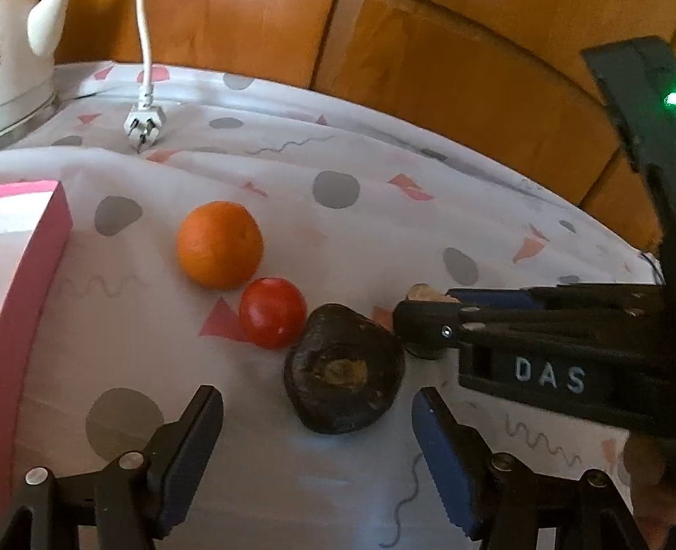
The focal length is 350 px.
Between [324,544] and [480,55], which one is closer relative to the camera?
[324,544]

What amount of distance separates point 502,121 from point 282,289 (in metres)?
0.34

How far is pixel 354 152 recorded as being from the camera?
0.950 feet

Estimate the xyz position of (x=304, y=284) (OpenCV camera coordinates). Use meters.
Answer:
(-0.017, 0.005, 0.177)

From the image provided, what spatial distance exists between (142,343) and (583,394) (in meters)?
0.15

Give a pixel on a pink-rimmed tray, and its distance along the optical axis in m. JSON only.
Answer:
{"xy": [19, 312], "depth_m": 0.091}

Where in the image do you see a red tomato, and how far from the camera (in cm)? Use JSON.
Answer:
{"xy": [273, 312], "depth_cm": 13.5}

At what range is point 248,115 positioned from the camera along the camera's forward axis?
294 mm

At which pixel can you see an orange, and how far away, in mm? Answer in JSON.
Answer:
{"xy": [219, 243], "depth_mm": 138}

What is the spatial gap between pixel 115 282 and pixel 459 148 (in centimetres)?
35.1

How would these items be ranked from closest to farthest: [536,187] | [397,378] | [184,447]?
[184,447]
[397,378]
[536,187]

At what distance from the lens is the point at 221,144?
0.817ft

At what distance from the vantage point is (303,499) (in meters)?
0.10

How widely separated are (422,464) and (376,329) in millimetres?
63

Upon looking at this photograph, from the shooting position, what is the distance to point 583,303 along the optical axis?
0.425 feet

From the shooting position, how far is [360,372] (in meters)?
0.12

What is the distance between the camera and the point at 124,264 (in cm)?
14.3

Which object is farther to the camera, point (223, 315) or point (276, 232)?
point (276, 232)

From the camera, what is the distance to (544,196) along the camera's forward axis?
14.60 inches

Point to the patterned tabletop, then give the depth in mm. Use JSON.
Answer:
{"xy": [375, 220], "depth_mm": 228}

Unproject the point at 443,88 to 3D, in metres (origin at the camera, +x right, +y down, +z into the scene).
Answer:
(0.114, -0.199, 0.319)

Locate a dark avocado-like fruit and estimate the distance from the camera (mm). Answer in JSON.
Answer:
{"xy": [345, 370], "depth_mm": 123}
